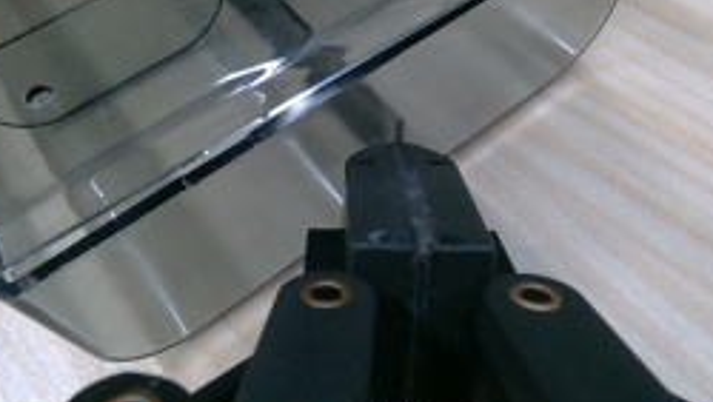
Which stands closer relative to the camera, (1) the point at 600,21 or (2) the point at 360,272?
(2) the point at 360,272

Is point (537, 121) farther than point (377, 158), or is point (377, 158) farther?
point (537, 121)

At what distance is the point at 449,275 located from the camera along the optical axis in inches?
2.92

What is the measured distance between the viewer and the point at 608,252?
0.122m

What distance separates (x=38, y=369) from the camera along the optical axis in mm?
113

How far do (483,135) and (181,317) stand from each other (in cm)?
7.5

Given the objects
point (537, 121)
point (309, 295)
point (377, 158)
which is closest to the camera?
point (309, 295)

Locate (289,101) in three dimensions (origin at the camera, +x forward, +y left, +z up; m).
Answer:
(0.077, 0.008, 0.013)

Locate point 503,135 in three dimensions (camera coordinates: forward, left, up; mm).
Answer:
(135, -32, 14)

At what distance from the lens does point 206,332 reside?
0.096m

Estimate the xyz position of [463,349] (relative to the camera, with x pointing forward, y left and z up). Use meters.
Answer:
(0.077, -0.013, -0.018)

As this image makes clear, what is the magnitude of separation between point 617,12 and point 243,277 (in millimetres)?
114

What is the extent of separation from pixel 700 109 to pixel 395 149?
0.268ft

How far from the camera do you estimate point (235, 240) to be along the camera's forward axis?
87mm

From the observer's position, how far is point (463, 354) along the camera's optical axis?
77 mm

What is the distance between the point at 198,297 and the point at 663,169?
3.81 inches

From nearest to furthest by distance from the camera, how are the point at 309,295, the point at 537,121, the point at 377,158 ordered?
1. the point at 309,295
2. the point at 377,158
3. the point at 537,121

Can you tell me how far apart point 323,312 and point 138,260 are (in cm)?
2.6

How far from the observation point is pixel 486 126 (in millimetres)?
136

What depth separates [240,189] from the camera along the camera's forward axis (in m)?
0.080

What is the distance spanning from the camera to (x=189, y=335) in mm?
96

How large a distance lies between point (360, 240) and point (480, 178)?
0.061 meters

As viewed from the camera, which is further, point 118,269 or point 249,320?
point 249,320
